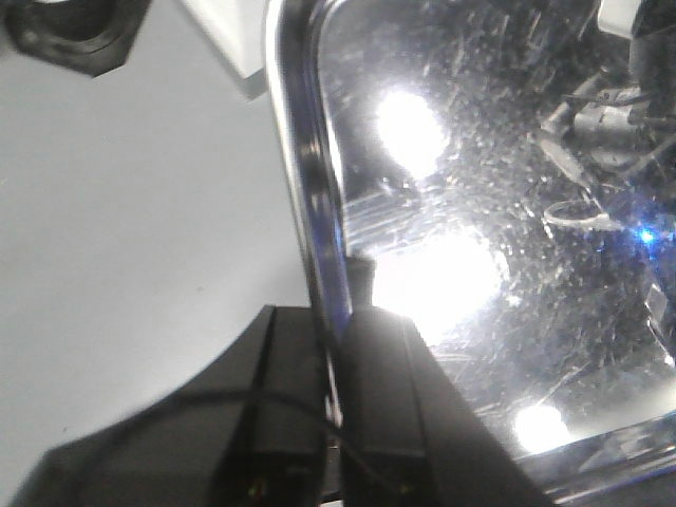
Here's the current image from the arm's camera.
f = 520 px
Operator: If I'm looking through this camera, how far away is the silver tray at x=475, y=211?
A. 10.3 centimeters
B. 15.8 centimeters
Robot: B
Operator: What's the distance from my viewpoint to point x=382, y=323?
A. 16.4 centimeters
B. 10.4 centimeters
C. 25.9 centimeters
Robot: B
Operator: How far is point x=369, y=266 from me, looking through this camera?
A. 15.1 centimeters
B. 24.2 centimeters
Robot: A
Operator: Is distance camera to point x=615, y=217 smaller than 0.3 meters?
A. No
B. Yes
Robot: B
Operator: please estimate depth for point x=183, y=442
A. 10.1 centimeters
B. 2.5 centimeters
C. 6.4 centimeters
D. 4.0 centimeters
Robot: C
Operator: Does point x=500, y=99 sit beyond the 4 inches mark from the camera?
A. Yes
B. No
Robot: A
